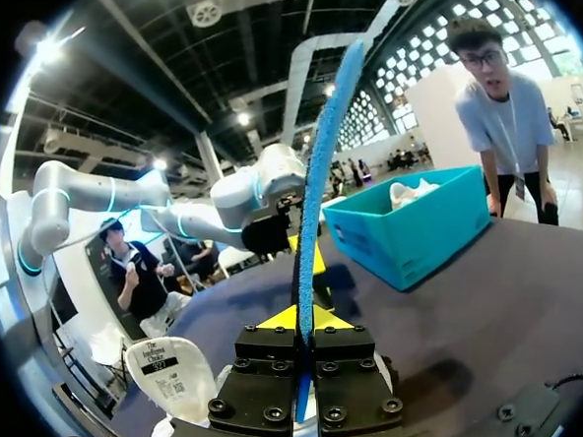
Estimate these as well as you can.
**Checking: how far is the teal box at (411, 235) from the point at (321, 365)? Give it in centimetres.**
The distance is about 29 cm.

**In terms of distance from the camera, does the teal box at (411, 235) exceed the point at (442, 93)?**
no

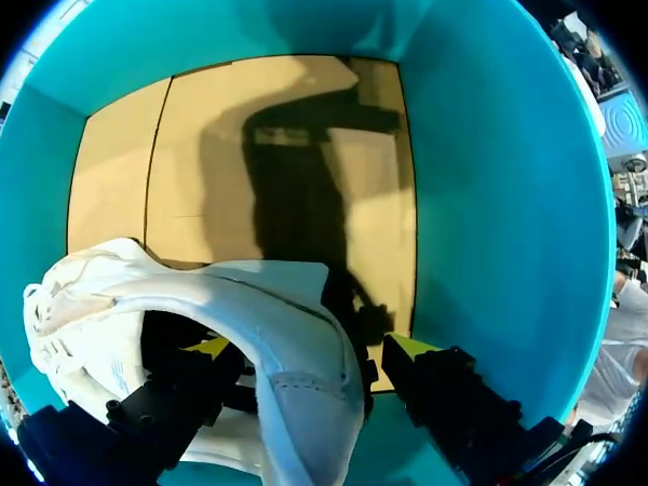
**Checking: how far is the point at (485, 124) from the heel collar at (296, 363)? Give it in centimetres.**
The distance is about 12 cm.

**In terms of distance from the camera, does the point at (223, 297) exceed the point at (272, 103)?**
no

